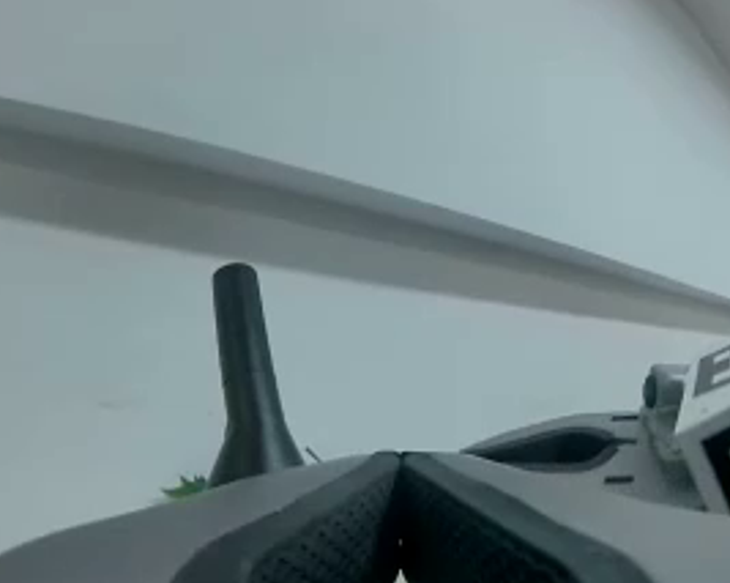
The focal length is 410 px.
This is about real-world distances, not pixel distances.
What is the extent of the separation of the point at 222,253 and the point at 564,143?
2.905ft

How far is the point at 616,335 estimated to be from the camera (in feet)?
4.210

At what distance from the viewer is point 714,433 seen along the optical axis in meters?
0.111

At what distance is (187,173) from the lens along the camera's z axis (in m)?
0.711

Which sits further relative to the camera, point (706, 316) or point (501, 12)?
point (706, 316)

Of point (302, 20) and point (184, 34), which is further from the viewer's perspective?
point (302, 20)

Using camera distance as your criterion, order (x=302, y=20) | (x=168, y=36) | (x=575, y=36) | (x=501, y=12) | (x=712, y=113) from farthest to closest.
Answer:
(x=712, y=113) > (x=575, y=36) > (x=501, y=12) > (x=302, y=20) > (x=168, y=36)

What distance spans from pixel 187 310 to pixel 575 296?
1070 mm

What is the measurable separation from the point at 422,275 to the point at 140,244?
0.581 m

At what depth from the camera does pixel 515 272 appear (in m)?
1.063

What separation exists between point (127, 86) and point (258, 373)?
49.3 centimetres

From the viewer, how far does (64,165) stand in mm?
612

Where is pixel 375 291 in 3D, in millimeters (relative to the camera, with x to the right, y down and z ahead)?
(23, 0, 877)

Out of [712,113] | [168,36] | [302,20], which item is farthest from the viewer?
[712,113]

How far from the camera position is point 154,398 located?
0.678 metres

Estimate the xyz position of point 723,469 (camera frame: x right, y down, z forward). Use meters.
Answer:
(0.122, 0.066, 0.109)

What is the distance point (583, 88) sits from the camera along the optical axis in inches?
41.01

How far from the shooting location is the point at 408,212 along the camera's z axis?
83.7 centimetres

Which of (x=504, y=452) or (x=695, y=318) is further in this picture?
(x=695, y=318)

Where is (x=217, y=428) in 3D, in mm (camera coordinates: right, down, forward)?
(-268, 250, 725)

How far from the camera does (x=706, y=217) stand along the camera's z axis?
1429 mm

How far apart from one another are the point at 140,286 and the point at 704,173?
6.941ft

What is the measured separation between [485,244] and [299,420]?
612 millimetres
